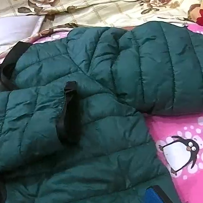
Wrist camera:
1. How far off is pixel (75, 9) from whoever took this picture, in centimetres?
84.8 centimetres
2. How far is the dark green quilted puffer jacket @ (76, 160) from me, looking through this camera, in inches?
8.5 inches
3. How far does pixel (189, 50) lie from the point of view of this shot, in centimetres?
25.9 centimetres
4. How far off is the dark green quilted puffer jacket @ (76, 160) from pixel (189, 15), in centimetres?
55.7 centimetres
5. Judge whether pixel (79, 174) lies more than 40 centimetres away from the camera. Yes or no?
no
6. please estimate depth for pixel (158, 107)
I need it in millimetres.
258 millimetres
